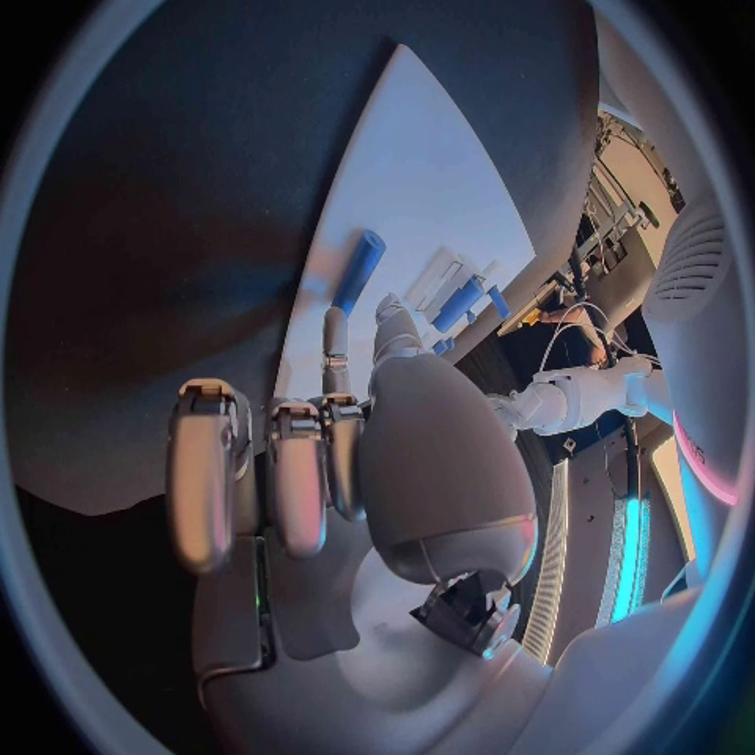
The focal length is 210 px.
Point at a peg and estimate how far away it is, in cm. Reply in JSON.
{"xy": [357, 268], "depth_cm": 10.9}
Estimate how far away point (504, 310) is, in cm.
25.9
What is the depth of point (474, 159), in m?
0.094
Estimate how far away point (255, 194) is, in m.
0.065
